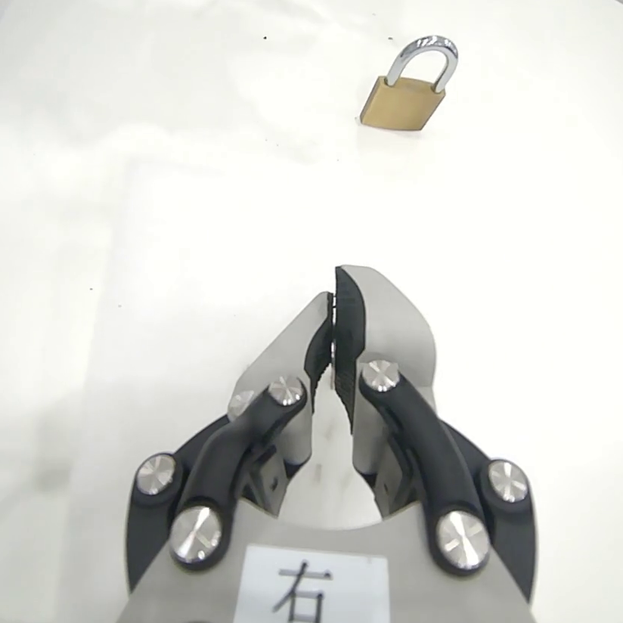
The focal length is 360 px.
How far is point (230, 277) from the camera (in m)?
0.183
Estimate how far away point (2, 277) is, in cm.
15.6
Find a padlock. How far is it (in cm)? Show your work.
Location: (400, 104)
Opposite edges: (391, 129), (435, 35)
Size in pixels = sqrt((435 - 391)^2 + (129 - 35)^2) = 104 px
Real size ≈ 5.8 cm
Distance = focal length * real size / size in pixels = 360 * 5.8 / 104 = 20.1 cm
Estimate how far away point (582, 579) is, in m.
0.180
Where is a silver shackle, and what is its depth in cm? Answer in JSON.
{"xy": [427, 43], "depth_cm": 18.9}
